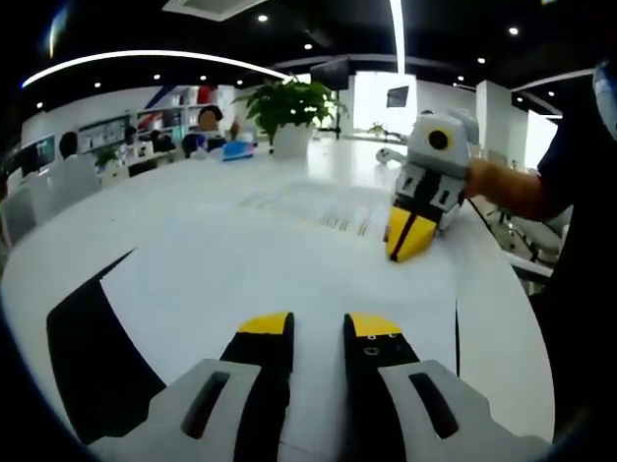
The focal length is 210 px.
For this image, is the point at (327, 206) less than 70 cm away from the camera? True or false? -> True
